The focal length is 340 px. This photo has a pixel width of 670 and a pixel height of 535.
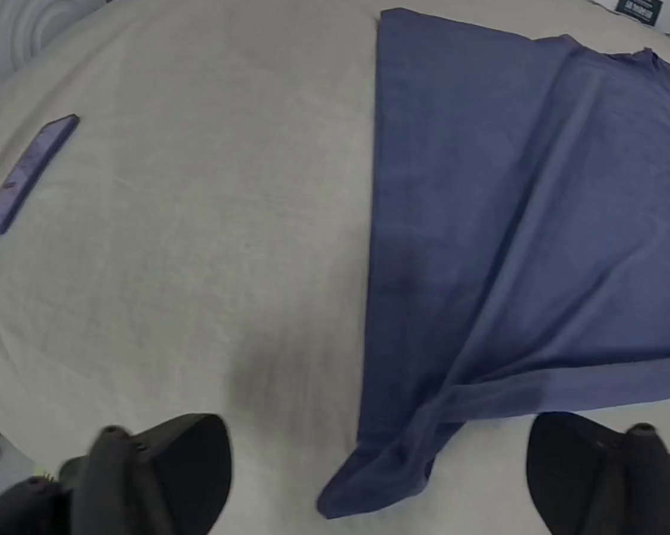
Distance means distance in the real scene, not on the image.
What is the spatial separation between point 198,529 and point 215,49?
0.441 meters

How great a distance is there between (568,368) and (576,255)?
0.265ft

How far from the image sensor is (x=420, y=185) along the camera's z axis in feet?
0.696

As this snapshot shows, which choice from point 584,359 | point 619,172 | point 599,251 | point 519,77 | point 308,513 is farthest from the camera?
point 519,77

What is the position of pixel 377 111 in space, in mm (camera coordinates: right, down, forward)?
(32, -127, 253)

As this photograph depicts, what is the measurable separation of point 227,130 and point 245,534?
10.77 inches

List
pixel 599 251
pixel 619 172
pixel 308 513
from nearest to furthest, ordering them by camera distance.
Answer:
pixel 308 513 → pixel 599 251 → pixel 619 172

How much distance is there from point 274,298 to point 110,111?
310 millimetres

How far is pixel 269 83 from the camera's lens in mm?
286

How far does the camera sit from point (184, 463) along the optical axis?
0.069 metres

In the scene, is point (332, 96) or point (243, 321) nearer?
point (243, 321)

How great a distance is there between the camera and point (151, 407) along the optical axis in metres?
0.154

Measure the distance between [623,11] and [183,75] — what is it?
4.244ft

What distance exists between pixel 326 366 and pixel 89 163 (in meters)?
0.286

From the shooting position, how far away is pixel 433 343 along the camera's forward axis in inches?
6.45

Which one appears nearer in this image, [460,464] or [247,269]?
[460,464]

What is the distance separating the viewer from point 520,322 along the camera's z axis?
16.7 centimetres

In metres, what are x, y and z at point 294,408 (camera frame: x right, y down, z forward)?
(-0.020, 0.068, 0.153)

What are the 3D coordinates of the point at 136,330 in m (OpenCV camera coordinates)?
(-0.117, 0.037, 0.176)

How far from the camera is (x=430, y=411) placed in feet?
0.468

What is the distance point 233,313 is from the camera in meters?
0.178

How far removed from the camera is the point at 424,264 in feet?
0.607
